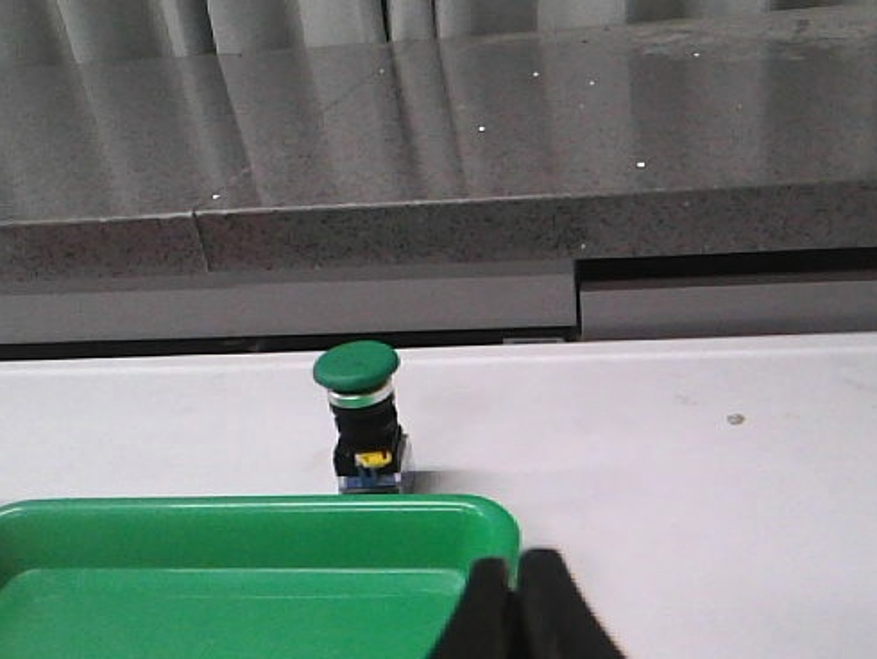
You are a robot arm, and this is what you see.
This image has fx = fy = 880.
The gap from the gripper tips to the green button is around 0.281 m.
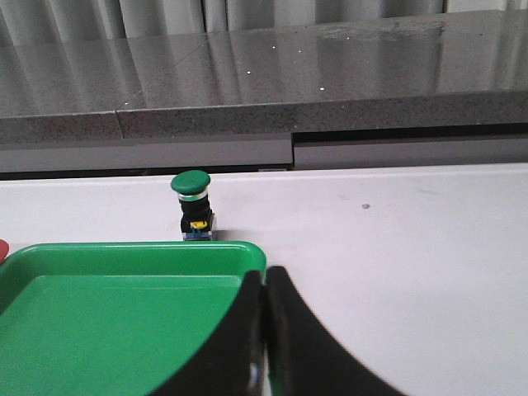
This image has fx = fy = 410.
The gap from the gripper tips to the green button is around 0.282 m.
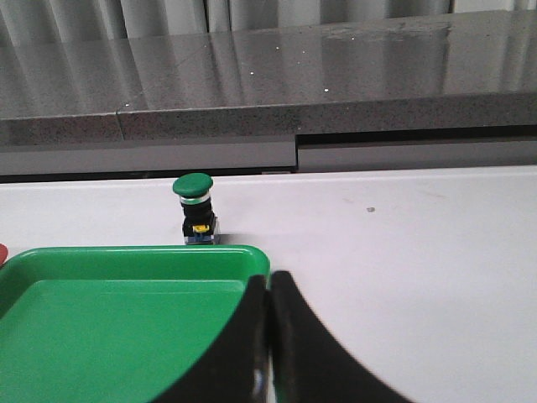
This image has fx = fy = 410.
The gap from the gripper tips to the green button is around 0.283 m.
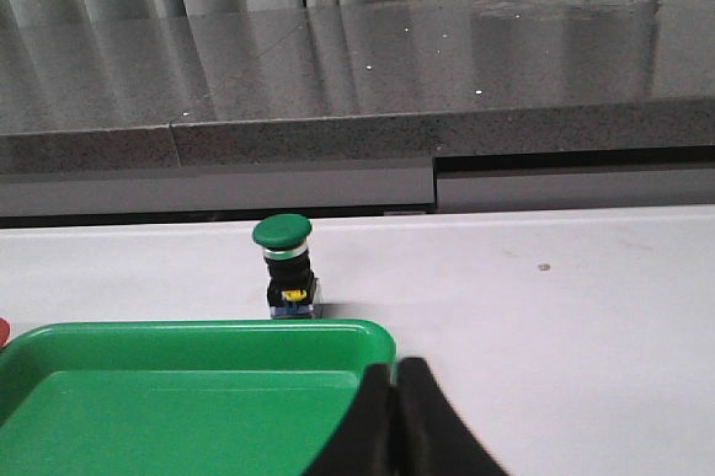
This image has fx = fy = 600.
The gap from the gripper tips to the green button is around 0.283 m.
